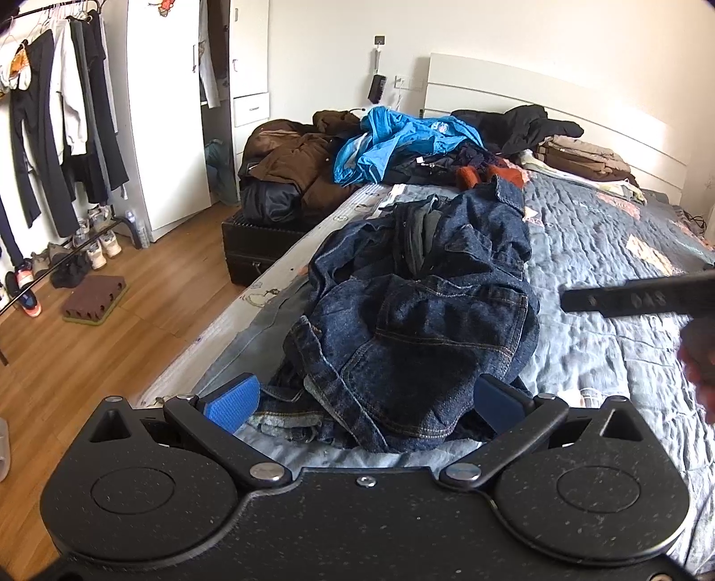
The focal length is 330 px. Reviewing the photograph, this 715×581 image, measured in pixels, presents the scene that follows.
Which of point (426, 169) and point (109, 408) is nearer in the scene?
point (109, 408)

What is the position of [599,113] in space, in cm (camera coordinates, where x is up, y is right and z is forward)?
(99.3, 125.8, 130.4)

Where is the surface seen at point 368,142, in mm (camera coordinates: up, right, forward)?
(495, 2, 1005)

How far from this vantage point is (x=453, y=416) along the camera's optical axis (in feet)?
0.945

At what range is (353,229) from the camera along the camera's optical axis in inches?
20.34

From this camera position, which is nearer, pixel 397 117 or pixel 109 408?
pixel 109 408

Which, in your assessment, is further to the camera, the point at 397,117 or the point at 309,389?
the point at 397,117

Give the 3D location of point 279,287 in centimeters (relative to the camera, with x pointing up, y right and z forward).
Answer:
(1.5, -14.8, 54.8)

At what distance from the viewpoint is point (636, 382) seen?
39.0 cm

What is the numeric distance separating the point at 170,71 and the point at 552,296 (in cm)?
169.8

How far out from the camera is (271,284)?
1.824 feet

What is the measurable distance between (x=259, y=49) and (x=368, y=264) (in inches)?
80.23

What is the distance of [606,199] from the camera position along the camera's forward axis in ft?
3.701

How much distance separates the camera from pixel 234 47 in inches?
57.47

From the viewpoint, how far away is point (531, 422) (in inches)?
3.14

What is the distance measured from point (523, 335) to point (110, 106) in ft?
5.250

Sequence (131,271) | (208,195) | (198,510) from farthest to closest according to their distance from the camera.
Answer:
(208,195)
(131,271)
(198,510)

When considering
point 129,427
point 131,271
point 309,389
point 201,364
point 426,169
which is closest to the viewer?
point 129,427

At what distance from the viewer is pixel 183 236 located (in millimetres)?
1526

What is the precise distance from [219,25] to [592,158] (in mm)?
2020

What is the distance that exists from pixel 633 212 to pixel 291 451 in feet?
4.971

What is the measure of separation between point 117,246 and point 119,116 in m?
0.660

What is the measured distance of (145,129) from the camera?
1.135m
